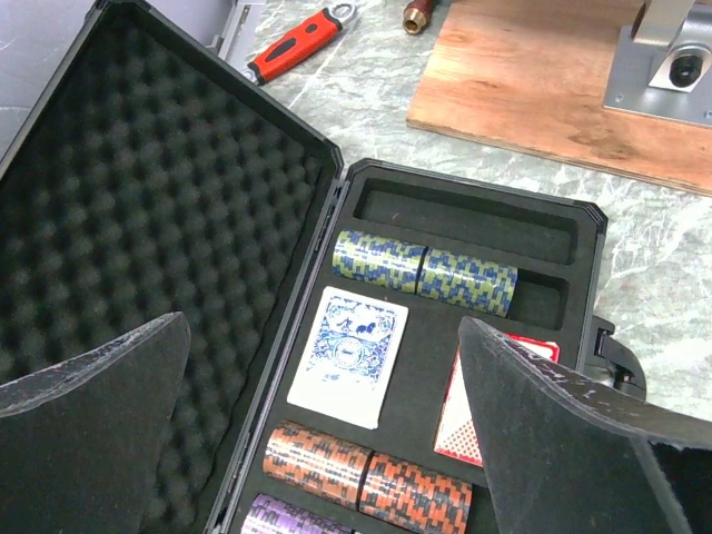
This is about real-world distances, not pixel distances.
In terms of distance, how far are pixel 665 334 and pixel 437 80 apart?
0.31m

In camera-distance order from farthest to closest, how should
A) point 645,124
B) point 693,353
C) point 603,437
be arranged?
1. point 645,124
2. point 693,353
3. point 603,437

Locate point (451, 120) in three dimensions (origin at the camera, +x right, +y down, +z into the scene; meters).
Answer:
(0.091, -0.141, 0.465)

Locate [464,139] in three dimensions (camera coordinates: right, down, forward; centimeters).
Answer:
(10.4, -12.3, 46.8)

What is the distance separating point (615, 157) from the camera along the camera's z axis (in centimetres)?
43.0

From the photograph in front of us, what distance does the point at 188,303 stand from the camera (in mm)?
344

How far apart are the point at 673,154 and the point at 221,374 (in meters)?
0.42

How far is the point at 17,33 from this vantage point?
1.097 feet

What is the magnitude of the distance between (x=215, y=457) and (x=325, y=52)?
425 millimetres

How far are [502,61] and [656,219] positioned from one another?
209 mm

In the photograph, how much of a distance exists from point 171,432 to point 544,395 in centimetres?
30.5

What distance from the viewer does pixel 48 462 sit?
77 millimetres

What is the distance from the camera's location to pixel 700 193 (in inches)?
16.48

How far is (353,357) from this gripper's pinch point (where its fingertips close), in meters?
0.20

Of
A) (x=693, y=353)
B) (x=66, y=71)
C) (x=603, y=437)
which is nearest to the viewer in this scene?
(x=603, y=437)

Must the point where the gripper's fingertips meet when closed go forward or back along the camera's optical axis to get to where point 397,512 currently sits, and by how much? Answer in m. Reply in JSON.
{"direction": "forward", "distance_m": 0.153}

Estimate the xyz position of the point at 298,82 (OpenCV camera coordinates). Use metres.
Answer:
(-0.063, -0.200, 0.520)

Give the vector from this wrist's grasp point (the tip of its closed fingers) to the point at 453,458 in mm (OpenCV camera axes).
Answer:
(75, 110, 172)

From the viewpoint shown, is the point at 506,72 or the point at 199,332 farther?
the point at 506,72

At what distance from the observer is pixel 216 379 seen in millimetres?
350

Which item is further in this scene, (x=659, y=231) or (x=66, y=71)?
(x=659, y=231)

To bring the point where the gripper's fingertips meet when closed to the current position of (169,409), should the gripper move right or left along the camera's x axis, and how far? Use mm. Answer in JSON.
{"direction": "left", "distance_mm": 42}

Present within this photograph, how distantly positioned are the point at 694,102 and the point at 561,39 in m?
0.14

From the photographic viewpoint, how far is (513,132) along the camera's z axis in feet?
1.48

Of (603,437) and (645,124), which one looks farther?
(645,124)

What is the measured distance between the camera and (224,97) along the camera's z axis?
366 mm

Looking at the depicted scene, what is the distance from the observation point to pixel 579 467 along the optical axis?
0.246 feet
